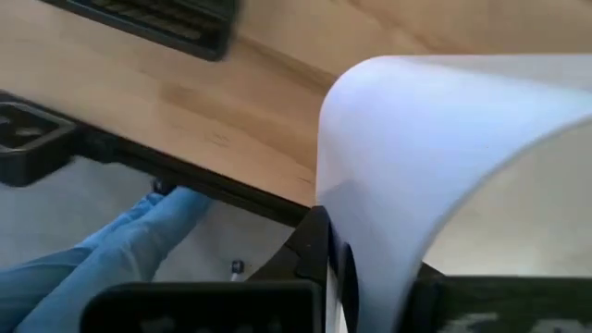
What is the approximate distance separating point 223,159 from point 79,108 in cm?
10.4

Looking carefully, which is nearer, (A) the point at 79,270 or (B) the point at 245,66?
(B) the point at 245,66

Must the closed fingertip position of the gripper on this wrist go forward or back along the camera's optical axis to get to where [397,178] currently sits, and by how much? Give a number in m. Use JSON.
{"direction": "back", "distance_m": 0.037}

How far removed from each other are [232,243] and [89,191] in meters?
0.582

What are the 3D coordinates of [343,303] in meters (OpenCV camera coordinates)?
(0.012, 0.039, 0.086)

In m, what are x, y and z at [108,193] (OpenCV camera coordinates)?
(-0.733, 0.101, 1.132)

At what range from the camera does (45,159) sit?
0.180m

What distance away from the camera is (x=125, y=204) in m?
1.147

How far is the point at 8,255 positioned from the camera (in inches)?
51.00

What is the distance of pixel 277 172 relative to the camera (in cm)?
21.5

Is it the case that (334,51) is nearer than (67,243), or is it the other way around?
(334,51)

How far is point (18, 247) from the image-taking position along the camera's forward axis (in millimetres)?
1271

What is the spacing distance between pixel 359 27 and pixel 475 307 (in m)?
0.170

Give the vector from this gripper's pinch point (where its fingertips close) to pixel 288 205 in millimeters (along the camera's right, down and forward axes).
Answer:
(-21, 11, 117)

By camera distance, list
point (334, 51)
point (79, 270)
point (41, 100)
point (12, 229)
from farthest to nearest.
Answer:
point (12, 229), point (79, 270), point (41, 100), point (334, 51)

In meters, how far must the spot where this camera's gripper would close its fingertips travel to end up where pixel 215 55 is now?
0.086

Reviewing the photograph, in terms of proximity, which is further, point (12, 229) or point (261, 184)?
point (12, 229)

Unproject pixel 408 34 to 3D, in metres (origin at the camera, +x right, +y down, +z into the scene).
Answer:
(0.062, -0.077, 0.174)

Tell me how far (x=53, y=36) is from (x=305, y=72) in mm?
160

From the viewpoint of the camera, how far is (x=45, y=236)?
1.236 m

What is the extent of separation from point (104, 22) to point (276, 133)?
0.356 feet

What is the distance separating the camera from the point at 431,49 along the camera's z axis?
0.176m

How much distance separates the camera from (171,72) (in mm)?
191

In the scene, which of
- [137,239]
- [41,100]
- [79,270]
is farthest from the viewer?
[137,239]

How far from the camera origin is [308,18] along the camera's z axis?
17.3 centimetres

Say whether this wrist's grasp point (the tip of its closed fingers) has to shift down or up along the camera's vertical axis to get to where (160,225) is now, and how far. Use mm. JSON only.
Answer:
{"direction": "down", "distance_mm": 133}

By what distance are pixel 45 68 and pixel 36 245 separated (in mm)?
1487
